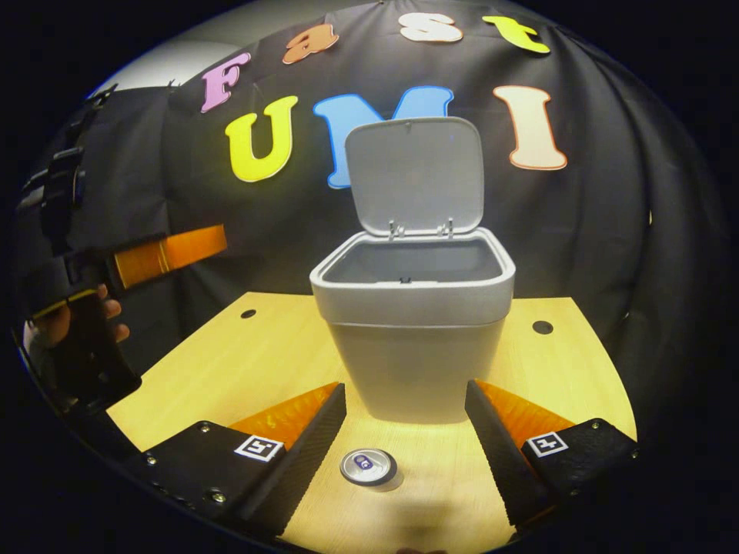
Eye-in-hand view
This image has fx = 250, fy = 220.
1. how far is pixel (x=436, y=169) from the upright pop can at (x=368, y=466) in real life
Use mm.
409
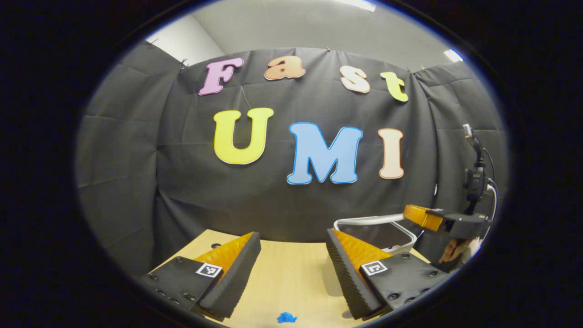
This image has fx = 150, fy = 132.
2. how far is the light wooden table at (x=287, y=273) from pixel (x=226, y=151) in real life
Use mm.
756
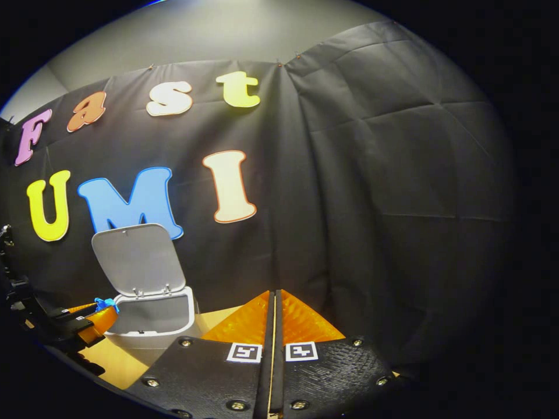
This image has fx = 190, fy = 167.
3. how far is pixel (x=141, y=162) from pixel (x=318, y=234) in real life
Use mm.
791
